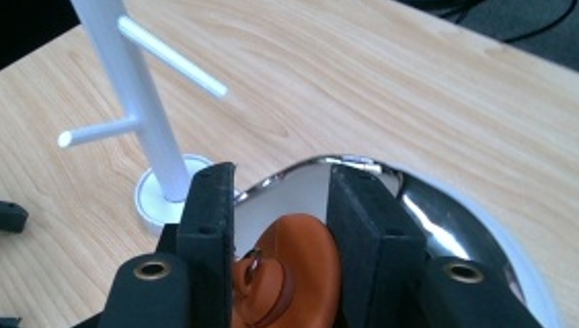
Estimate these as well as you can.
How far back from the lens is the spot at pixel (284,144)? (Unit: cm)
roughly 31.8 cm
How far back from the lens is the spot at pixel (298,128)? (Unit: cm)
roughly 32.6 cm
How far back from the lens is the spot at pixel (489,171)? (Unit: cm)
roughly 28.8 cm
